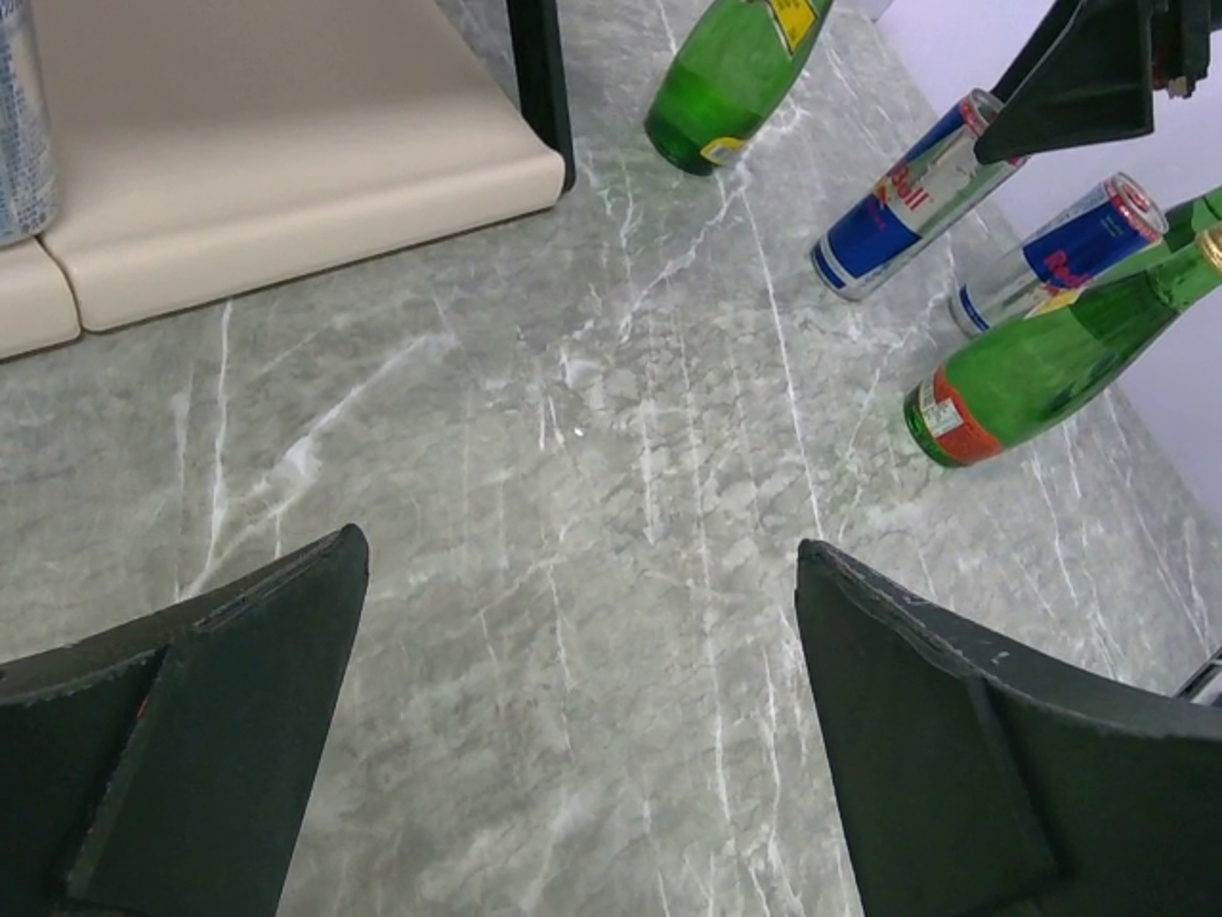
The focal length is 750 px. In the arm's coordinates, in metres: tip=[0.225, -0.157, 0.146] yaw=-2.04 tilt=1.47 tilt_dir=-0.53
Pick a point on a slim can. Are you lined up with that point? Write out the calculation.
Slim can: at (940, 180)
Going straight down, the gripper lands at: (394, 708)
Gap right in the image ≈ 0.239 m
Gap up in the image ≈ 0.309 m
Image right, in the arm's axes = (cos(yaw), sin(yaw)) = (cos(-2.04), sin(-2.04)) = (-0.452, -0.892)
Image up, in the arm's axes = (-sin(yaw), cos(yaw)) = (0.892, -0.452)
Move = gap right * image right + gap up * image up = 0.239 * (-0.452, -0.892) + 0.309 * (0.892, -0.452) = (0.168, -0.353) m
New position = tip + move = (0.225, -0.157) + (0.168, -0.353) = (0.393, -0.510) m
Length of the move = sqrt(0.168^2 + (-0.353)^2) = 0.391 m
Lined up (within 0.02 m)? 0.391 >= 0.02, so no
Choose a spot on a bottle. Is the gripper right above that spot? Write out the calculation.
Bottle: at (745, 52)
Going straight down, the gripper lands at: (394, 708)
Gap right in the image ≈ 0.113 m
Gap up in the image ≈ 0.357 m
Image right, in the arm's axes = (cos(yaw), sin(yaw)) = (cos(-2.04), sin(-2.04)) = (-0.452, -0.892)
Image up, in the arm's axes = (-sin(yaw), cos(yaw)) = (0.892, -0.452)
Move = gap right * image right + gap up * image up = 0.113 * (-0.452, -0.892) + 0.357 * (0.892, -0.452) = (0.267, -0.262) m
New position = tip + move = (0.225, -0.157) + (0.267, -0.262) = (0.492, -0.419) m
Length of the move = sqrt(0.267^2 + (-0.262)^2) = 0.374 m
Lined up (within 0.02 m)? 0.374 >= 0.02, so no
